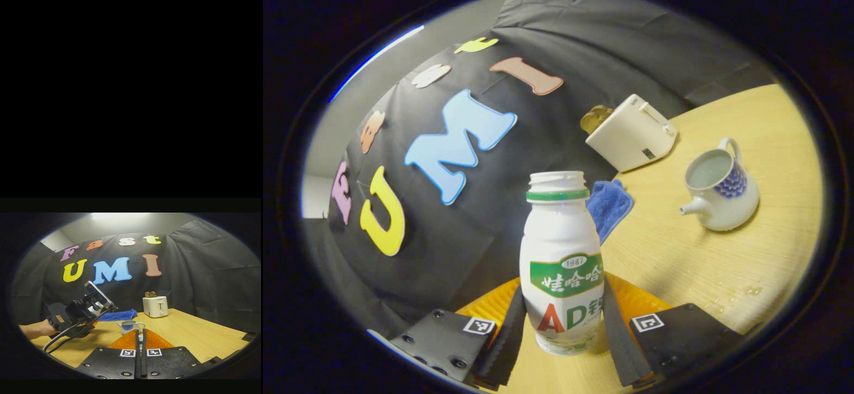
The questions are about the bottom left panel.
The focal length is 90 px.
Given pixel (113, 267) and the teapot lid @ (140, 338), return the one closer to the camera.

teapot lid @ (140, 338)

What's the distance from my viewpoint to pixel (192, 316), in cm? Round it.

40

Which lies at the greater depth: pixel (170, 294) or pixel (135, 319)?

pixel (170, 294)

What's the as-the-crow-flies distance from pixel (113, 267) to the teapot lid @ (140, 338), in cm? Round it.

78

